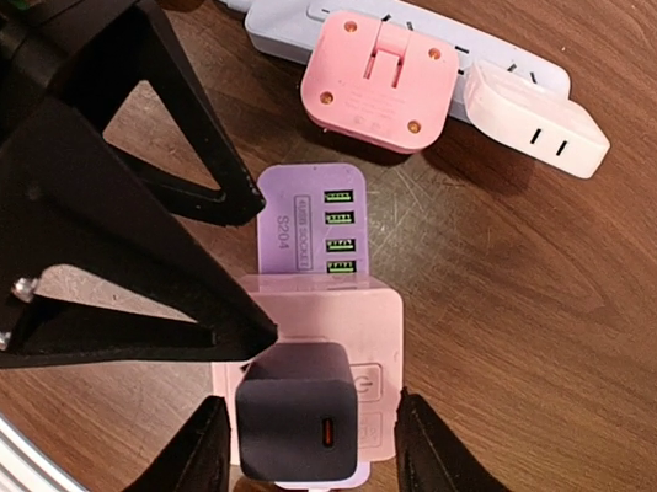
1. The arm must reach the pink adapter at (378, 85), starting from the white plug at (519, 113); which direction across the image is that, left or right?
Left
2. Suppose a pointer is wrongly resting on the pink adapter instead of the white plug. To fix it, should it slide right or left in the picture?
Right
3. Reading the image from its top edge downward, does the white plug come after the purple socket strip?
No
